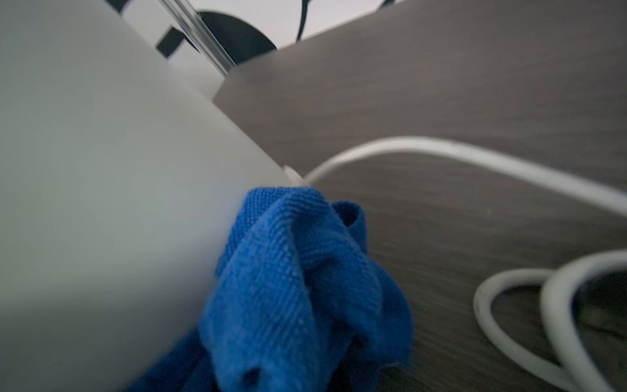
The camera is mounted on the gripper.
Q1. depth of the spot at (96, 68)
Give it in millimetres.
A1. About 53 millimetres from the camera.

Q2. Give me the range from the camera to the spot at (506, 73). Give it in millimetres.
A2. 161 millimetres, roughly.

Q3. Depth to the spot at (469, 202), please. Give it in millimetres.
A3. 135 millimetres, roughly.

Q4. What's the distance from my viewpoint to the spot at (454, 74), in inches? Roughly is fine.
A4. It's about 7 inches away.

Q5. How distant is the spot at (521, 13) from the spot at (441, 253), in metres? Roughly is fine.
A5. ~0.19 metres

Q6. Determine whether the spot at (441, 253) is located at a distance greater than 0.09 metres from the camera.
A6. yep

